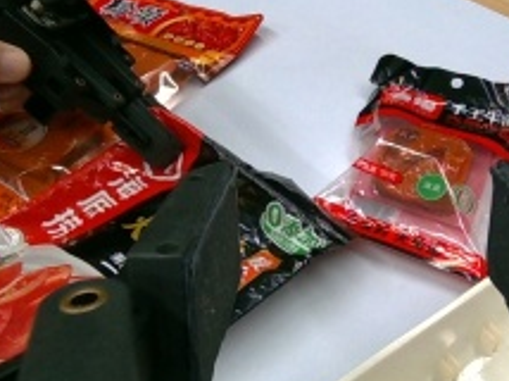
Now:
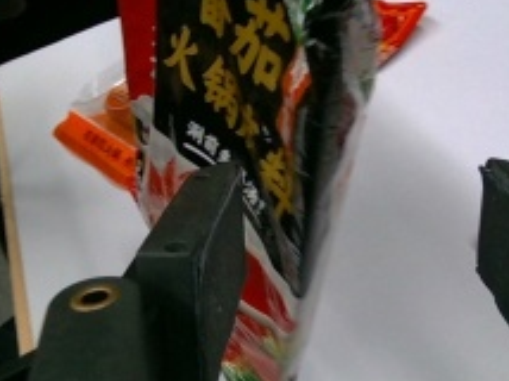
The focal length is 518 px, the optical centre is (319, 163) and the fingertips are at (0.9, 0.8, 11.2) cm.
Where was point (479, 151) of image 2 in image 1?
[302, 142]
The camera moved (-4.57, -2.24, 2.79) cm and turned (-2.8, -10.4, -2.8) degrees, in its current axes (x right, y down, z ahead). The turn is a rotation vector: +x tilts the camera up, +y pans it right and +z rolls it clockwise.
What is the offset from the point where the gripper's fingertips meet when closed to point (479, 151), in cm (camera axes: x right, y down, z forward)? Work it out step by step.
In image 1: (302, 142)
Lens distortion: small
Corrected for the turn = (302, 142) rotated by (2.8, 10.4, 2.8) degrees = (398, 118)
Disparity in x = 398 − 479 = -81 px
Pixels from centre = 398 − 319 = 79 px
Depth = (focal length × move right − pixels from centre × move ahead) / disparity = (518 × (-4.57) − 79 × 2.79) / (-81) = (-2367.26 − 220.41) / (-81) = -2587.67 / (-81) = 31.9 cm
Right of the camera = (x − centre x) × depth / focal length = (479 − 319) × 31.9 / 518 = 9.9 cm
Down from the camera = (y − centre y) × depth / focal length = (151 − 163) × 31.9 / 518 = -0.7 cm
From the fingertips = (right, down, depth) − fingertips = (9.9, -0.7, 31.9) − (0.9, 0.8, 11.2) = (9.0, -1.5, 20.7) cm
Would closing now pinch that exact spot? no
